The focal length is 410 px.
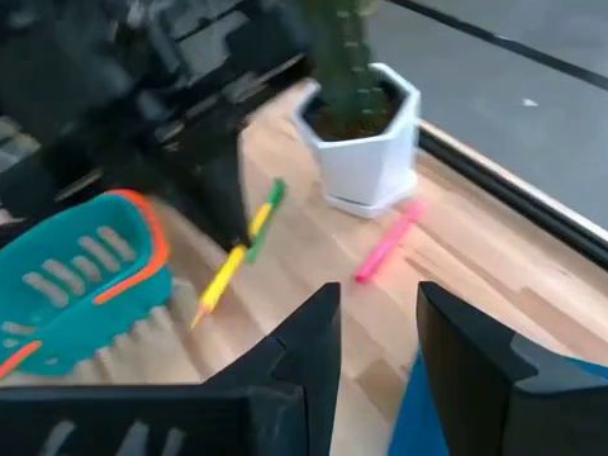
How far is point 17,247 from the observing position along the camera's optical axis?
0.539 meters

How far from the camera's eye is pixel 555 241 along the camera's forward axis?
44.4cm

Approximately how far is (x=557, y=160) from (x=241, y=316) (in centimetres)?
155.9

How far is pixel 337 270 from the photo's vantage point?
0.503 meters

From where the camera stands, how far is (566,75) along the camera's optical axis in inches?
70.59

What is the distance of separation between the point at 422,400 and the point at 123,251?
0.451 m

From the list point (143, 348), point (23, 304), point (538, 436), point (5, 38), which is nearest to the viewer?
point (538, 436)

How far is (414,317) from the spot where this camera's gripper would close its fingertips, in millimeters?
359

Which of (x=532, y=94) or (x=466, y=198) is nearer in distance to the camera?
(x=466, y=198)

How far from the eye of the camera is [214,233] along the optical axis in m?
0.252

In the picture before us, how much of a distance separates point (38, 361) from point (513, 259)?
21.15 inches

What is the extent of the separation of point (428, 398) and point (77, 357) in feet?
1.350

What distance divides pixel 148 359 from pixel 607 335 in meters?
0.503

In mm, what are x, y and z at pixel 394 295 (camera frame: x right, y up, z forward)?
(105, -78, 464)

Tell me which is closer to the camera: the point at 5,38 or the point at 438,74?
the point at 5,38

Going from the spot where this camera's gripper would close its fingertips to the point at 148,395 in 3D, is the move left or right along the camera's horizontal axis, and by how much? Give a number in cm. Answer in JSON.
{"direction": "left", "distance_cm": 3.4}

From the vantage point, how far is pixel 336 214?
55.3cm

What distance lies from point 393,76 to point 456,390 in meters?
0.446

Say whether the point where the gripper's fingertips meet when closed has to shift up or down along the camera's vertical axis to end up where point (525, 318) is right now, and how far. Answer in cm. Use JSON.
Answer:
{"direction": "down", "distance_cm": 7.6}

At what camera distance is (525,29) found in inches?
81.06

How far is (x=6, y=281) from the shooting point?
1.795ft

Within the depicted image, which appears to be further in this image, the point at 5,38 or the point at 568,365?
the point at 5,38

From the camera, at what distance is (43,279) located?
0.579m

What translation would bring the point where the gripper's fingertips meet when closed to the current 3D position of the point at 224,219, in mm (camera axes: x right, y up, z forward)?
(-67, 24, 140)

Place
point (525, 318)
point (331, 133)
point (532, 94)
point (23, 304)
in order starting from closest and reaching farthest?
1. point (525, 318)
2. point (331, 133)
3. point (23, 304)
4. point (532, 94)

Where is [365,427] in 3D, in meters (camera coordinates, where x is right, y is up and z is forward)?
(0.061, -0.195, 0.395)

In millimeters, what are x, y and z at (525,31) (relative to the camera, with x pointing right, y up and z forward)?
(1167, 1042, 2052)
